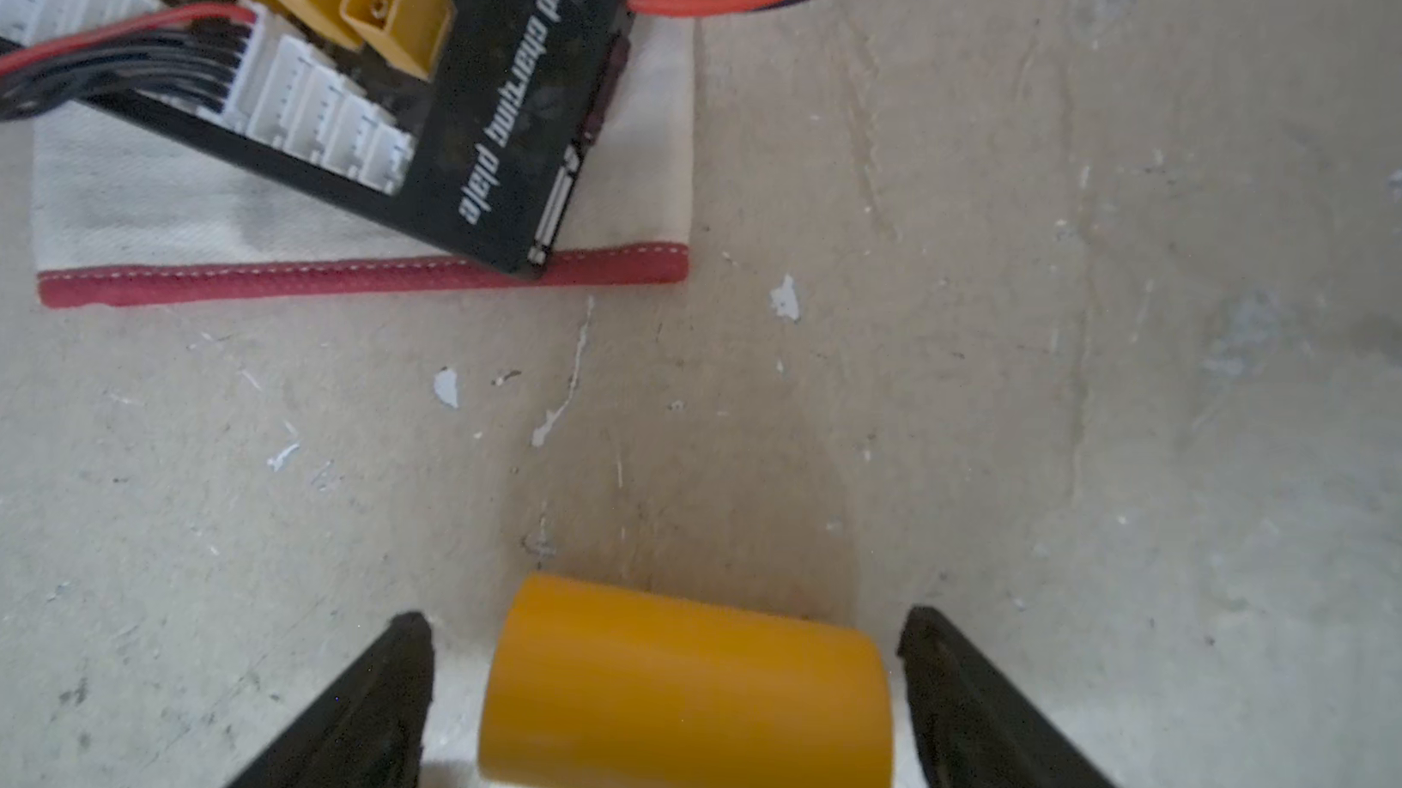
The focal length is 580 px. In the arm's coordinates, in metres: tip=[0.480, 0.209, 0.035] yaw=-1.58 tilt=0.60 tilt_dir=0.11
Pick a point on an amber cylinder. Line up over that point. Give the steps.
Amber cylinder: pixel (682, 705)
Spot straight below the gripper: (657, 649)
Gap right in the picture ~ 0.004 m
Gap up in the picture ~ -0.006 m
Picture right, in the arm's axes = (cos(yaw), sin(yaw)) = (cos(-1.58), sin(-1.58)) = (-0.009, -1.000)
Picture up, in the arm's axes = (-sin(yaw), cos(yaw)) = (1.000, -0.009)
Move = gap right * picture right + gap up * picture up = 0.004 * (-0.009, -1.000) + (-0.006) * (1.000, -0.009) = (-0.006, -0.004) m
Goal = tip + move = (0.480, 0.209) + (-0.006, -0.004) = (0.474, 0.205) m
Distance to move = sqrt((-0.006)**2 + (-0.004)**2) = 0.007 m
Lined up before the move (within 0.02 m)? 0.007 < 0.02, so yes
